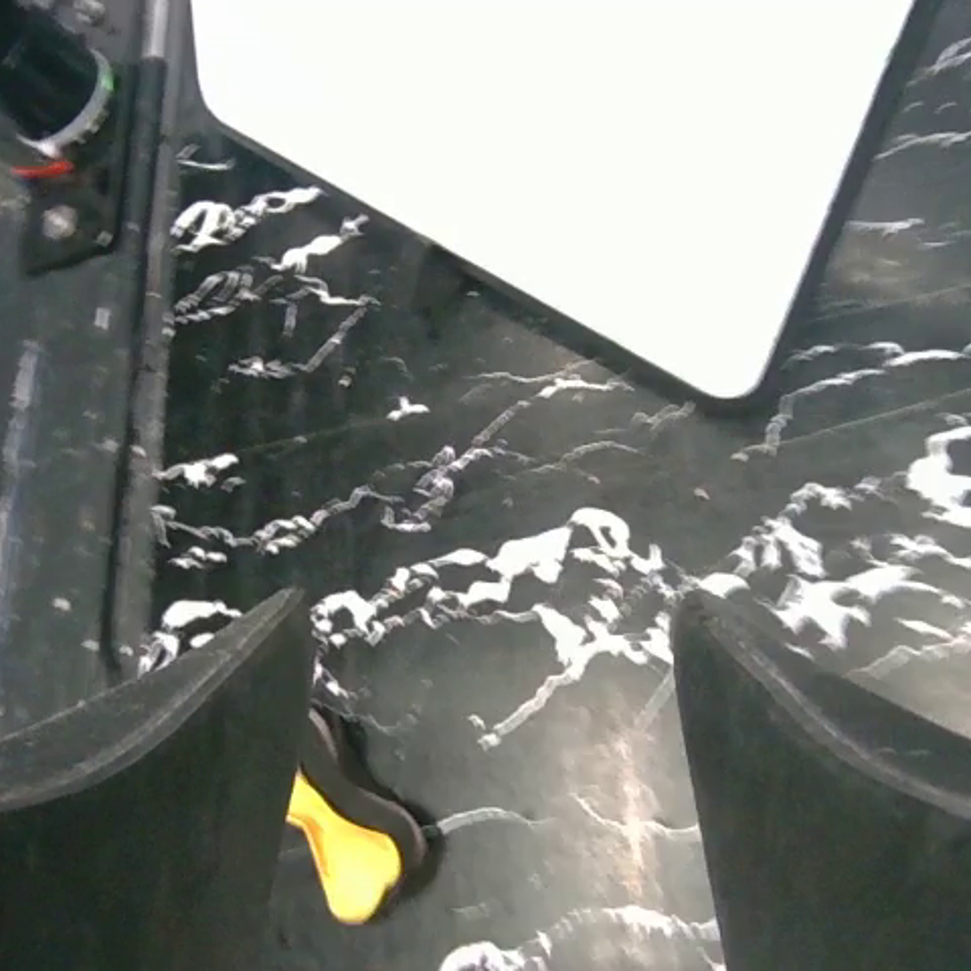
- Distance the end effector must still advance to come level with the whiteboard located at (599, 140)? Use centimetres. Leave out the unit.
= 18
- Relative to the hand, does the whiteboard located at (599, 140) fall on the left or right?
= right
